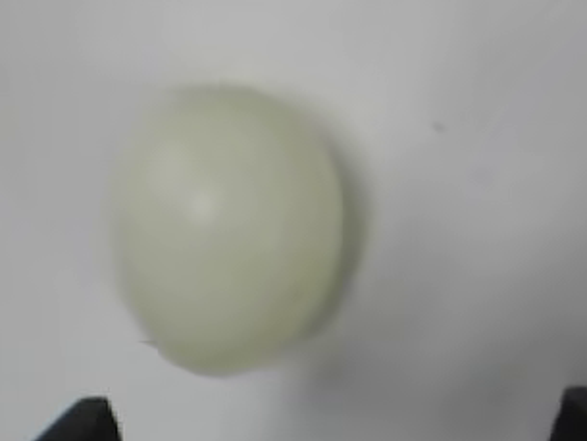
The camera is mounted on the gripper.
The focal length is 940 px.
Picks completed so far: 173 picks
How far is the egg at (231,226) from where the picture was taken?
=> Approximately 168 mm.
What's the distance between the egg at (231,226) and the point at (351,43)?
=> Approximately 53 mm.
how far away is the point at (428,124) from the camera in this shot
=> Approximately 199 mm.
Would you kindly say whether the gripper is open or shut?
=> The gripper is open, with its two tips well apart.
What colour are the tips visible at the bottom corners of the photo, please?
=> Black
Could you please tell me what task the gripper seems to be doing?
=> It seems to be lining up to pick up the single rounded object below it.
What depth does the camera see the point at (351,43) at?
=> Approximately 198 mm.
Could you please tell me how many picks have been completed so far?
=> So far, 173 picks have been completed.
